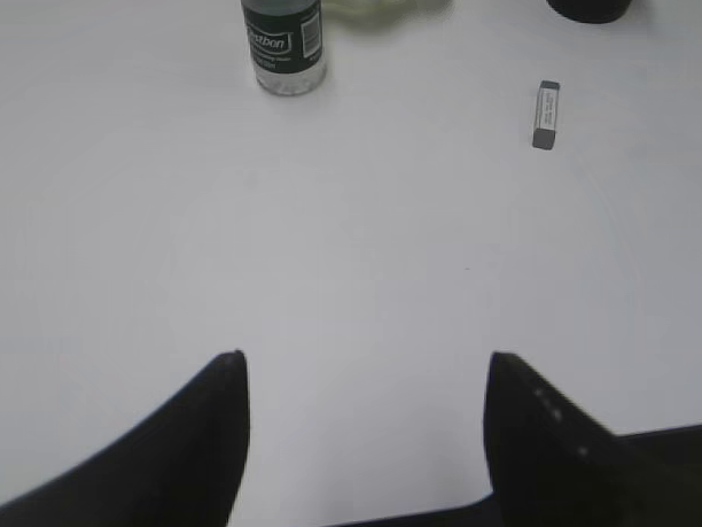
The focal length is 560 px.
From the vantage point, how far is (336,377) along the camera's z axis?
343 mm

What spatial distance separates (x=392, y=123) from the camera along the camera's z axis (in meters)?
0.445

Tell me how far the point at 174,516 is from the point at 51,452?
28.9 centimetres

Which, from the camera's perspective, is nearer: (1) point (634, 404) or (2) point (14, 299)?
(1) point (634, 404)

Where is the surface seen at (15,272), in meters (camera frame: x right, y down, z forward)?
(-0.221, 0.006, 0.376)

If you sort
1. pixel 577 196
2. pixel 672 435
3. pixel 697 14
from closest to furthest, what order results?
pixel 672 435, pixel 577 196, pixel 697 14

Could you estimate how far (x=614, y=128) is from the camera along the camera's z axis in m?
0.443

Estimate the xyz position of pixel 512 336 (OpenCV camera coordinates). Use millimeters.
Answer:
(101, 46, 356)

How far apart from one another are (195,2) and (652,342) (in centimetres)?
46.8

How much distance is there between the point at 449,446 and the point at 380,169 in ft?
0.663

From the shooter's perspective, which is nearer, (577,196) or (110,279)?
(110,279)

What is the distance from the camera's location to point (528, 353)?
35.1 cm

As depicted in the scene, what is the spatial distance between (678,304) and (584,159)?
0.414 feet

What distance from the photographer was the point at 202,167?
42.1 centimetres

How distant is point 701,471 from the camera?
319mm

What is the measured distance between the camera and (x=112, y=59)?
0.478 metres

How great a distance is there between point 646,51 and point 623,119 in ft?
0.296

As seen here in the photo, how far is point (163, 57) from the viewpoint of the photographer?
479mm

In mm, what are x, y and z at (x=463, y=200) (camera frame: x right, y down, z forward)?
(82, -46, 408)

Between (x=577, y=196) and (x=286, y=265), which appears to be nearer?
(x=286, y=265)

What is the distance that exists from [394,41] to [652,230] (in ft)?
0.858

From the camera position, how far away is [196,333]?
1.168 ft

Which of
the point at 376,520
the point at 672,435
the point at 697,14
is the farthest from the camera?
the point at 697,14
